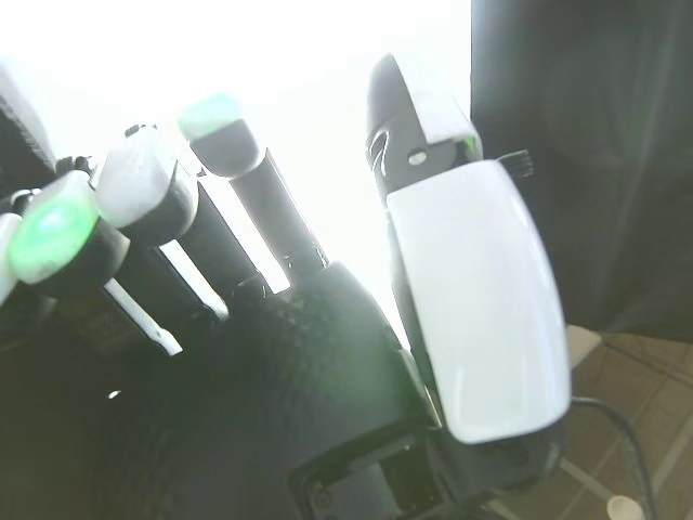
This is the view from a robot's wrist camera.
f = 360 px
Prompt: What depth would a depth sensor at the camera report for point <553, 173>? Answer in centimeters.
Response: ~63 cm

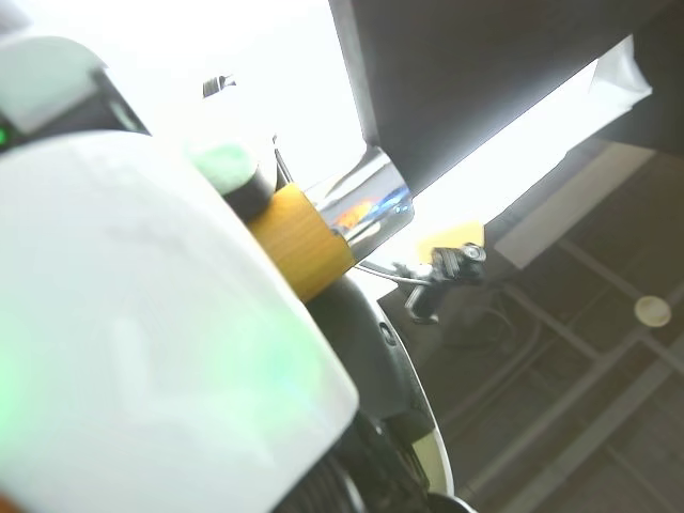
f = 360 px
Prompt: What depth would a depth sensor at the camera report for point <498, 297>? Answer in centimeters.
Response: ~191 cm

